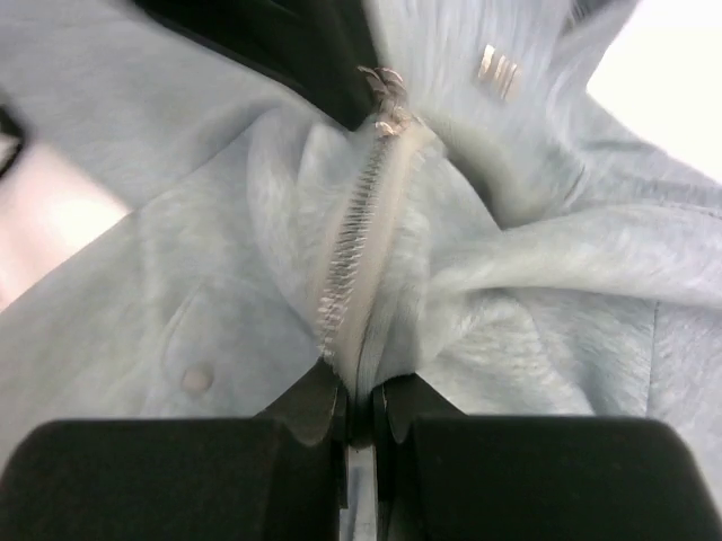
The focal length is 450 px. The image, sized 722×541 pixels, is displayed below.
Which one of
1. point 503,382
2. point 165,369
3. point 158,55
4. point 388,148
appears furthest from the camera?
point 158,55

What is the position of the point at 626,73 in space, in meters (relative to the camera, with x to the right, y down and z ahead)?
(0.205, -0.161, 0.350)

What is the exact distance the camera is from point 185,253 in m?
0.306

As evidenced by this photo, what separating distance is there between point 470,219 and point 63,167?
0.335 meters

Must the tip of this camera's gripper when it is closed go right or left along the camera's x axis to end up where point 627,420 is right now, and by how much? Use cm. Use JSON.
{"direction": "right", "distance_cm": 2.2}

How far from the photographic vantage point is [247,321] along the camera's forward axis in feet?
0.924

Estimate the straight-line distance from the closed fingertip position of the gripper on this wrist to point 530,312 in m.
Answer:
0.140

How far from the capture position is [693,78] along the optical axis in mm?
343

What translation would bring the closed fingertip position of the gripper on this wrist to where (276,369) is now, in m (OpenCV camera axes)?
(-0.052, 0.034, 0.117)

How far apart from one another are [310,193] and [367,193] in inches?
6.20

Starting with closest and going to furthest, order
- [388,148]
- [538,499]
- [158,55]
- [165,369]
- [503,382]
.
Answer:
[538,499]
[388,148]
[503,382]
[165,369]
[158,55]

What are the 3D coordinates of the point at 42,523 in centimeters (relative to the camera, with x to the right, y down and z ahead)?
(-2.2, 1.7, 2.9)

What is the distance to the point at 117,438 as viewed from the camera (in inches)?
1.30

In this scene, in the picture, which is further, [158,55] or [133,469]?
[158,55]

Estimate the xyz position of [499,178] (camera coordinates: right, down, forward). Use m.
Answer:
(0.085, -0.064, 0.289)

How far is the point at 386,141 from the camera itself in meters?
0.128

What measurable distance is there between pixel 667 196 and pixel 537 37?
144mm

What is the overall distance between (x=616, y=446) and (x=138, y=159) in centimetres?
39.0

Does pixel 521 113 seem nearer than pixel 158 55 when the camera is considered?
Yes

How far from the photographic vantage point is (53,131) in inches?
14.70

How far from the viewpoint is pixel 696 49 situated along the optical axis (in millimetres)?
350

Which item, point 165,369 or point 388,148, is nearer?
point 388,148

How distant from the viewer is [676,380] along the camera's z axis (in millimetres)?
239

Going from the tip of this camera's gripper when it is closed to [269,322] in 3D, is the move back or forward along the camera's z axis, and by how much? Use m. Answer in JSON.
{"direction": "forward", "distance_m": 0.130}

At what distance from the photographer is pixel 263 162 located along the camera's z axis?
29.0 cm

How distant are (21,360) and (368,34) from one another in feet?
0.988

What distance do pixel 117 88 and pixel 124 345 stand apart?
0.232 m
